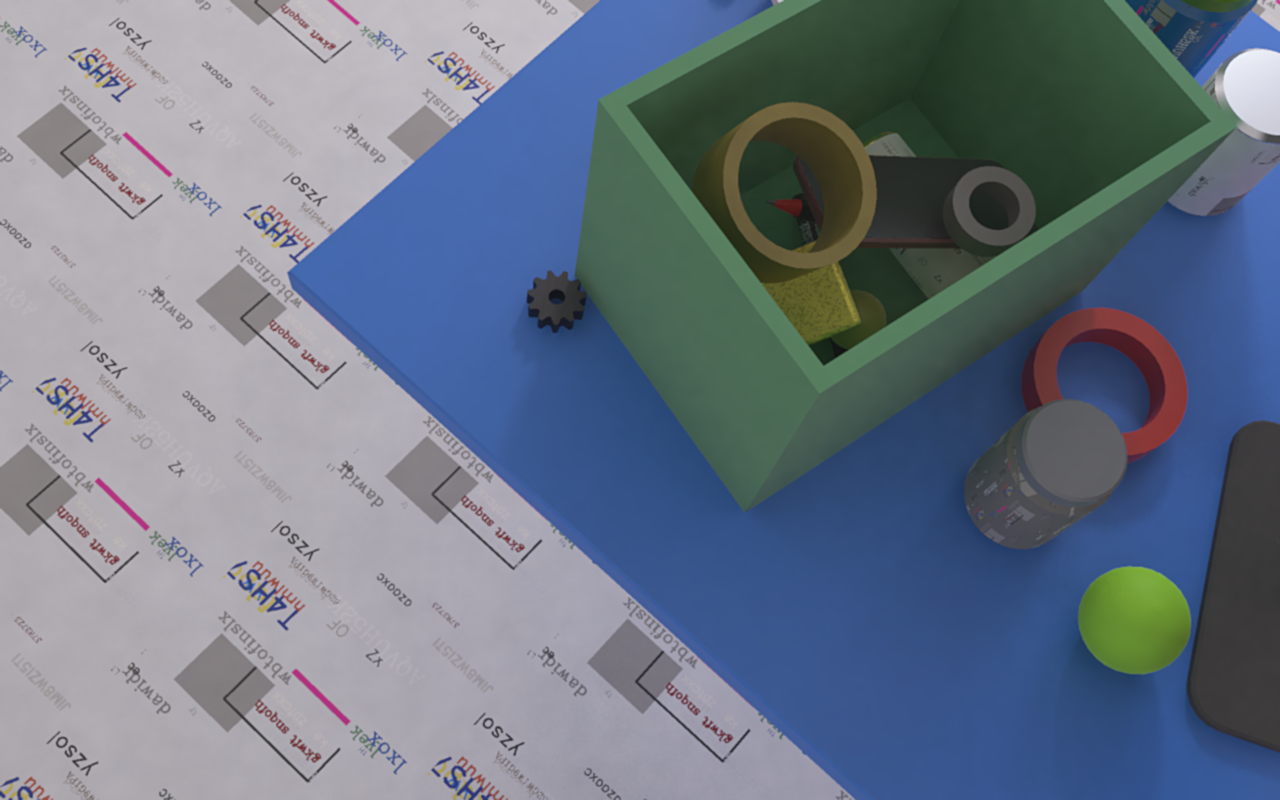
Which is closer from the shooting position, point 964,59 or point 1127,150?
point 1127,150

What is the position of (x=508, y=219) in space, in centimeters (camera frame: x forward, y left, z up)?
(96.9, 9.1, 12.5)

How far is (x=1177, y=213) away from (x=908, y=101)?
0.213 meters

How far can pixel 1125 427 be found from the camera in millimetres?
962

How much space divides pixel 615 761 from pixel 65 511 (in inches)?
25.33

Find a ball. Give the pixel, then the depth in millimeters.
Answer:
(1134, 620), 848 millimeters

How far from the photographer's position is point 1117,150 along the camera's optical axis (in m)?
0.870

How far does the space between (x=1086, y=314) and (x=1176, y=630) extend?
229 mm

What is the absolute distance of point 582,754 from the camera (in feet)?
4.811

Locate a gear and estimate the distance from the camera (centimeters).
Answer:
(558, 291), 94.1 centimeters

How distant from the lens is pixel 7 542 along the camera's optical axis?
1.482m

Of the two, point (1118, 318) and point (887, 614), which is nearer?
point (887, 614)

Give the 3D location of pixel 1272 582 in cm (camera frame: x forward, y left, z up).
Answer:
(92.2, -41.6, -12.0)

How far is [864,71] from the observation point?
93.0cm

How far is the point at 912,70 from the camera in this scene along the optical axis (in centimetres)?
98.7

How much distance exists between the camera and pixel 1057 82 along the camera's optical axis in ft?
2.902

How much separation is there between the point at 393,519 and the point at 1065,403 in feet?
2.874

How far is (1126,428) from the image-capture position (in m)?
0.962
